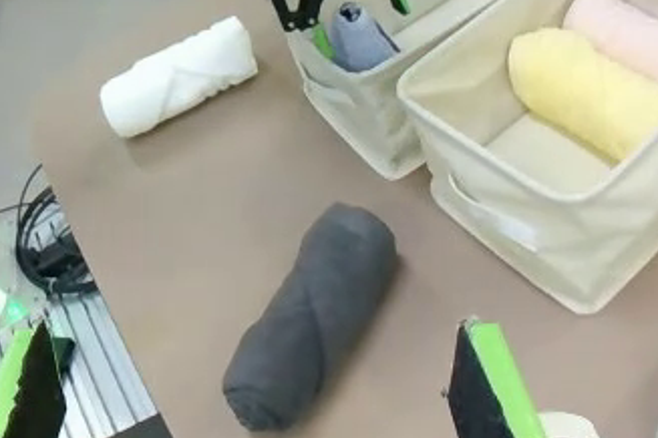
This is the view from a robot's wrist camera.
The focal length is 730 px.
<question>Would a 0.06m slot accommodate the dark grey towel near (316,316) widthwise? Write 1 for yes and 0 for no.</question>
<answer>0</answer>
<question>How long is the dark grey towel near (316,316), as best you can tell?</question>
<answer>0.208m</answer>
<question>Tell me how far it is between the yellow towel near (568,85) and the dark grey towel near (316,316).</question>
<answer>0.314m</answer>
